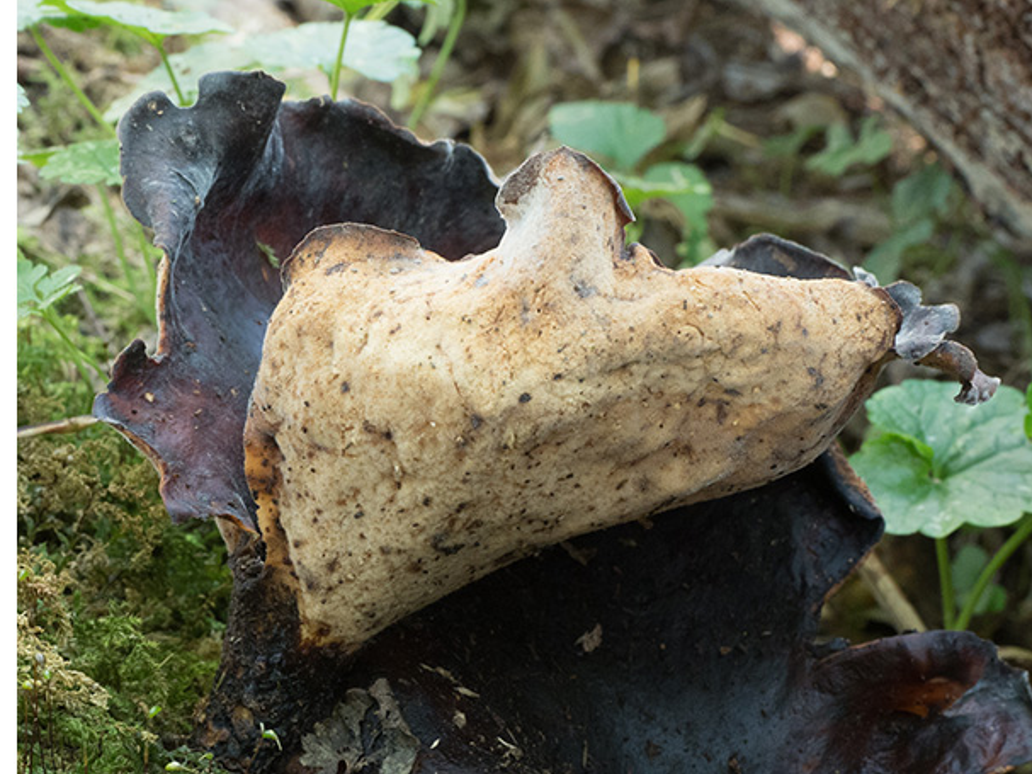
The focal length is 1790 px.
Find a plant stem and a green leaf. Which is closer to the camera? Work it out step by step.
Plant stem: pixel (441, 56), depth ≈ 42.8 cm
Green leaf: pixel (291, 55), depth ≈ 33.7 cm
Depths: 33.7 < 42.8
Closer to the camera: green leaf
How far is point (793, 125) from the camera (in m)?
0.527
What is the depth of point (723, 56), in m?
0.541
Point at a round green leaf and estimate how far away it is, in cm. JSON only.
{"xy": [956, 461], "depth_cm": 35.7}
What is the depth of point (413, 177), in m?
0.284
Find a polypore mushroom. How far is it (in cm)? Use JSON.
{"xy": [582, 543], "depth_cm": 27.7}
